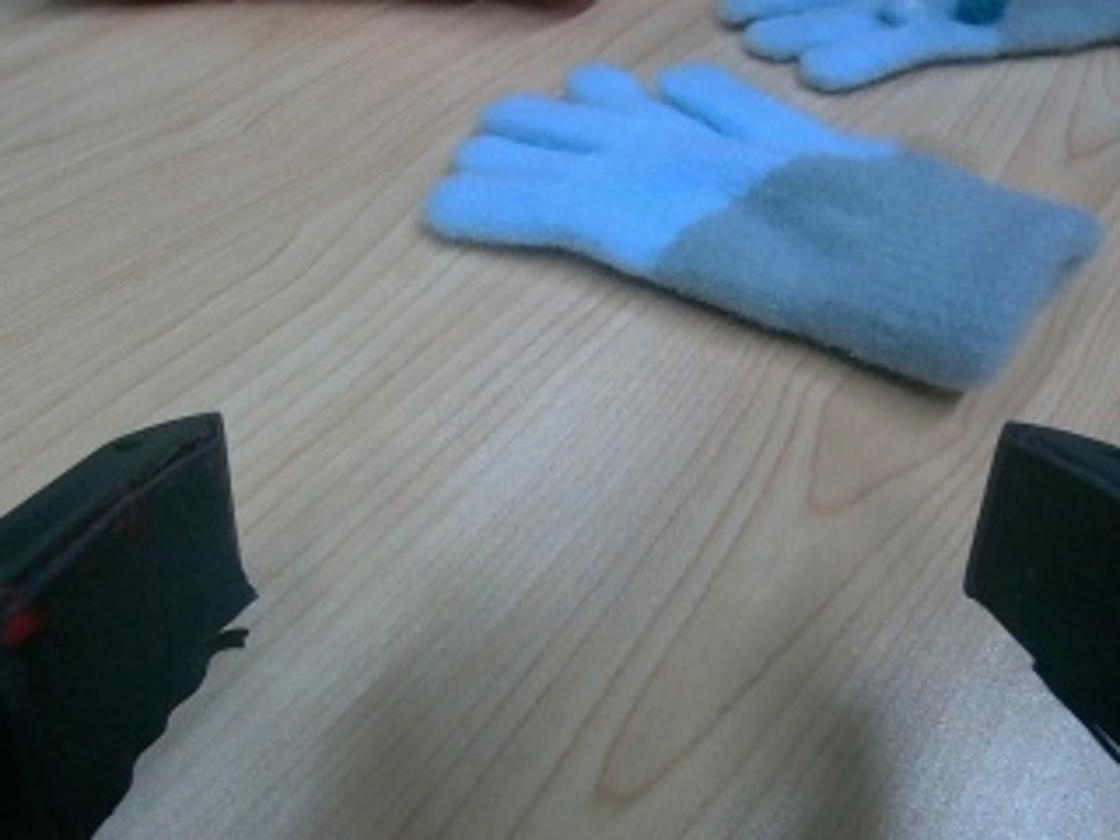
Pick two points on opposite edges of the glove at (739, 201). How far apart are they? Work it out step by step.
Physical size ≈ 13.1 cm
Edge pixels: (481, 123), (1047, 294)
Size in pixels = √((1047 - 481)² + (294 - 123)²) = 591 px
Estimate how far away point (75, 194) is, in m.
0.194
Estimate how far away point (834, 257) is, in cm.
14.5
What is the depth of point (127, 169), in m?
0.200
